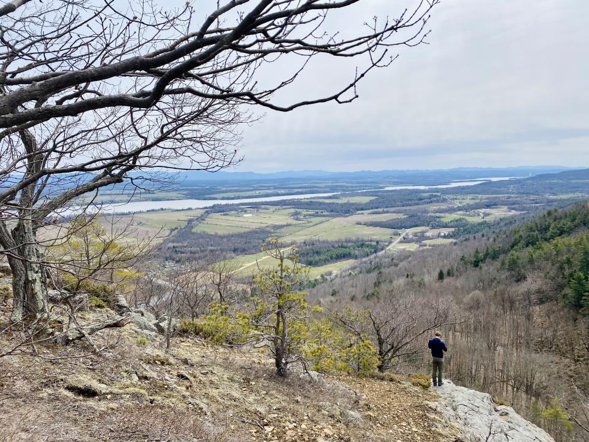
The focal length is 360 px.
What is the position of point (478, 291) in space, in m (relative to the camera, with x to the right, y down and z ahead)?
(26.59, 10.25, 52.03)

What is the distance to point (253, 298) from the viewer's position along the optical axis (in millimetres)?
9992

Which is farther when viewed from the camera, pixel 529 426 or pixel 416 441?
pixel 529 426

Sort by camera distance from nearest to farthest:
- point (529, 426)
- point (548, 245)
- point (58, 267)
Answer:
point (58, 267) < point (529, 426) < point (548, 245)

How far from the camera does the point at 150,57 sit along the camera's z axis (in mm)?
2855

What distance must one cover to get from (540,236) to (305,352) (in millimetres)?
67610

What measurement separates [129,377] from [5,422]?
8.52 ft

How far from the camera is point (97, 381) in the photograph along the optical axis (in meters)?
6.12

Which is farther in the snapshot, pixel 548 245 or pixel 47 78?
pixel 548 245

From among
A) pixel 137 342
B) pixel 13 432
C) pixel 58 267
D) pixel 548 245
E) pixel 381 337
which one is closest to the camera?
pixel 58 267

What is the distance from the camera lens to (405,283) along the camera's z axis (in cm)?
5581

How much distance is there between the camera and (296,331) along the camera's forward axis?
9.21 metres

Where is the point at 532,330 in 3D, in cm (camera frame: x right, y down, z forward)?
(2895, 1334, 4378)

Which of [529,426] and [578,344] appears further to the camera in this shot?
[578,344]

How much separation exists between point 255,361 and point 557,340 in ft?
145

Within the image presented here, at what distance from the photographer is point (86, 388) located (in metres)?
5.76

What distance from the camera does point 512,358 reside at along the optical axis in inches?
1388

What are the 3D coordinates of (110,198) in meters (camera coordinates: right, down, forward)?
(-2.56, -0.31, 5.01)

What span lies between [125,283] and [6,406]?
26.0ft

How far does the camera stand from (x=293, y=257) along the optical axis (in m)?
9.12

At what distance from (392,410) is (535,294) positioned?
4943 cm

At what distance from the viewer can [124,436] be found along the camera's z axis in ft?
15.4

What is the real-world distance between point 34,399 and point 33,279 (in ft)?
7.89
